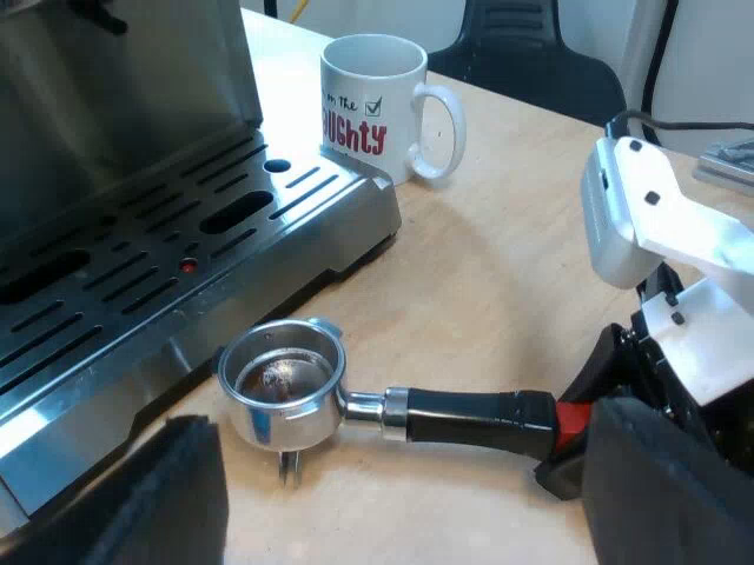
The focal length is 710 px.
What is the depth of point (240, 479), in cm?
36.5
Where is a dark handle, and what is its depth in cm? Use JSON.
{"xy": [465, 416], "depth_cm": 34.1}
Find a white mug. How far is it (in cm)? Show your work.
Position in the image: (377, 106)
Edge pixels: (390, 35), (394, 181)
Size in the image = √((394 - 390)² + (181 - 35)²) = 146 px
Actual size ≈ 11.4 cm
Depth = focal length × actual size / size in the image = 710 × 11.4 / 146 = 55.4 cm
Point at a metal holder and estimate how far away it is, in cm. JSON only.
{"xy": [283, 383], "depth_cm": 35.0}
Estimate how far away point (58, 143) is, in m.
0.411
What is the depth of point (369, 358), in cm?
43.3
